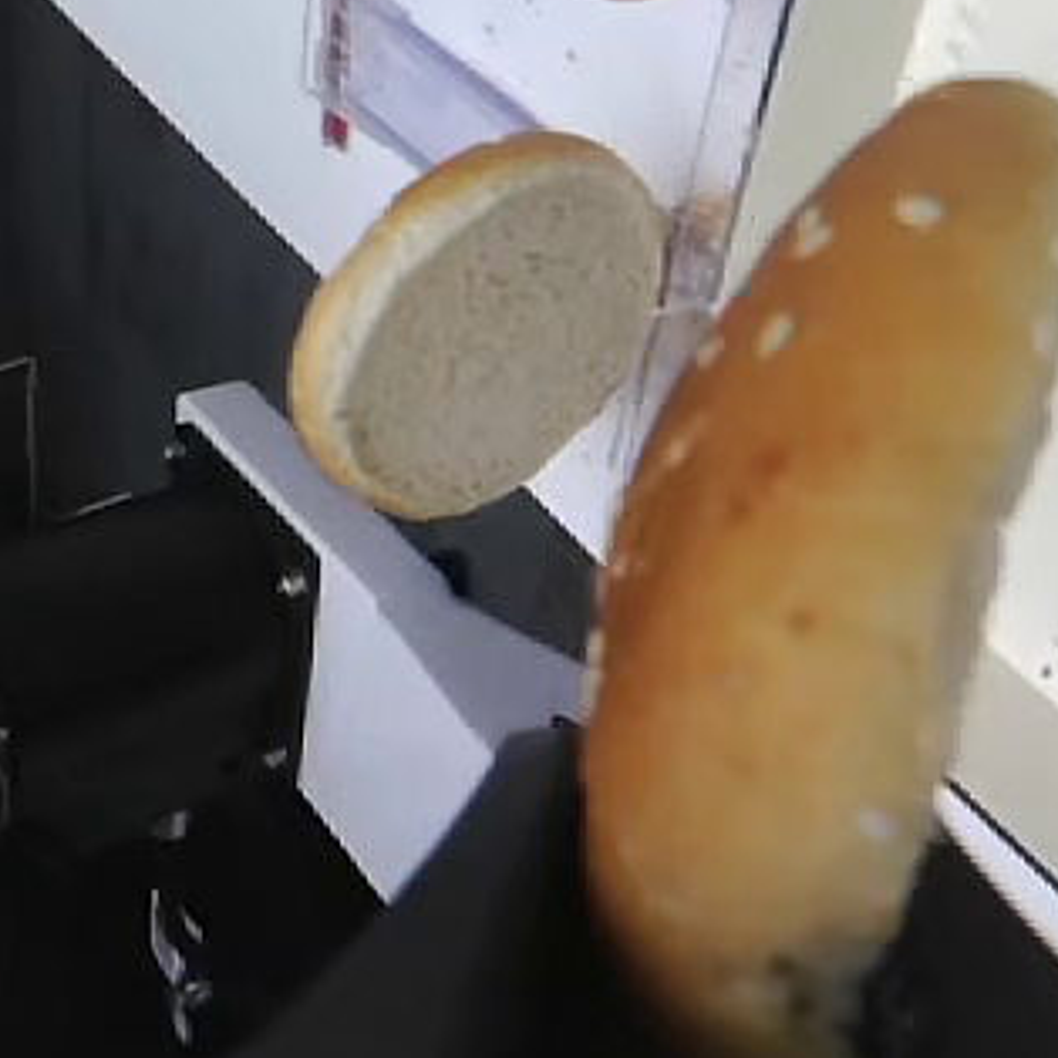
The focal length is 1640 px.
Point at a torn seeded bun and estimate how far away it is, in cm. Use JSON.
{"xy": [483, 321], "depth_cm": 32.6}
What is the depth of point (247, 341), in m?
2.431
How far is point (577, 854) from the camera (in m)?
0.097
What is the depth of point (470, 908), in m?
0.088
